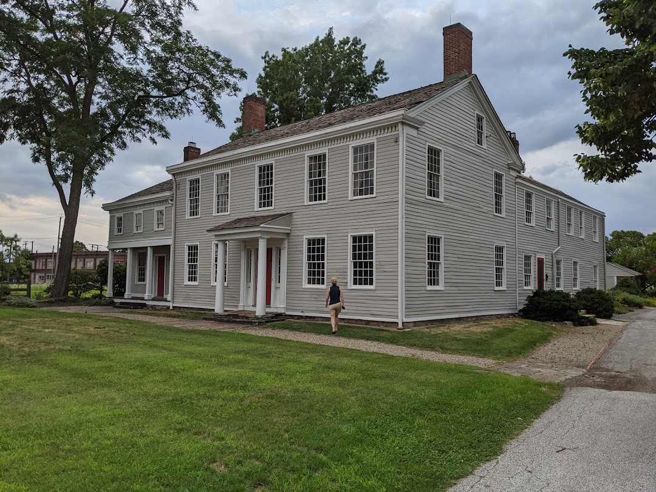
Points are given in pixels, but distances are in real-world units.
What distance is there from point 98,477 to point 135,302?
22.1m

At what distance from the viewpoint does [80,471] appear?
3.92m

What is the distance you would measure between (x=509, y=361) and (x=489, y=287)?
8.55 m

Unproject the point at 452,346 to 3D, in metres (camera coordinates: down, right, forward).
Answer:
(2.52, 3.12, 11.95)

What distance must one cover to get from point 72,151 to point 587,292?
2599 centimetres

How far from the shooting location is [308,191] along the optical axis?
57.1 feet

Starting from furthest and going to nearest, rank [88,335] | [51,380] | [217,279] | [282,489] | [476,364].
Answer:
[217,279] > [88,335] > [476,364] > [51,380] > [282,489]

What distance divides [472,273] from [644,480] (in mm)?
13807

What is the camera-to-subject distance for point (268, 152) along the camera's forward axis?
1883cm

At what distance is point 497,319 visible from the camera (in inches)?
734

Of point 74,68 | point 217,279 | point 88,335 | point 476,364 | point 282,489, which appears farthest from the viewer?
point 74,68

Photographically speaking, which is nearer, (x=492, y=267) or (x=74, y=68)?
(x=492, y=267)

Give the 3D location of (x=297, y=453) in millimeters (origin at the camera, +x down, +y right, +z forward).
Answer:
(1954, -289, 4484)

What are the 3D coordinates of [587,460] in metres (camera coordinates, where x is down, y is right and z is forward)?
(2.16, 2.62, 4.80)

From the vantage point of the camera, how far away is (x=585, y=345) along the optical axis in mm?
13617

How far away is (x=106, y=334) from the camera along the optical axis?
1210cm

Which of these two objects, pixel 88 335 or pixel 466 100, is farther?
pixel 466 100

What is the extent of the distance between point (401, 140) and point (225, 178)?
359 inches

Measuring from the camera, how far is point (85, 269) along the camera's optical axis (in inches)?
1299

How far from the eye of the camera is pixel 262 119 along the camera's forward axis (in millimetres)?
25750

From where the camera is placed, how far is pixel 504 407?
21.3 feet

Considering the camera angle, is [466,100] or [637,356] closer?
[637,356]

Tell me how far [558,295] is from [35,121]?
29218mm
